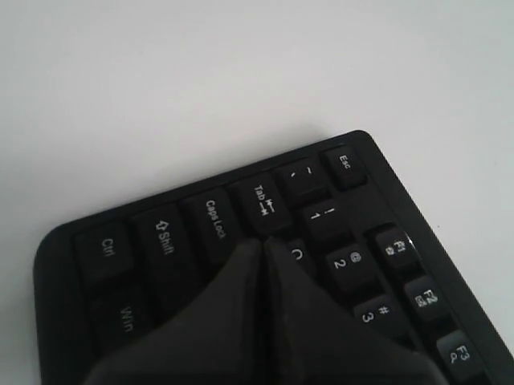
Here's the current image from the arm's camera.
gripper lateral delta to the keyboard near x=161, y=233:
left by 3.5 cm
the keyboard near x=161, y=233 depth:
13.8 cm
